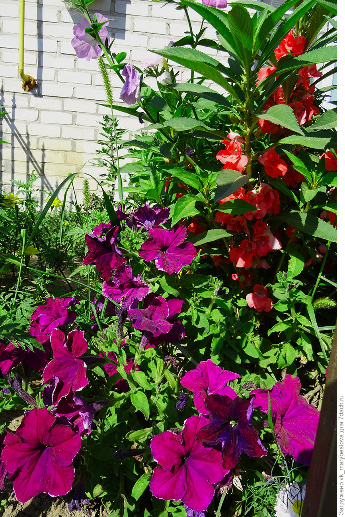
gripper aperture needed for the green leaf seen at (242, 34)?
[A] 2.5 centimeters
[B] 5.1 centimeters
A
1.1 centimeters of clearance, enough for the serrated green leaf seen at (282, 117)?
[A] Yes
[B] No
B
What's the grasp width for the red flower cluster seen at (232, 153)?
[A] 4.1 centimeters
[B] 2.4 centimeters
A
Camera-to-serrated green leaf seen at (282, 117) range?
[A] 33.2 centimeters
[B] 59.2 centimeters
B
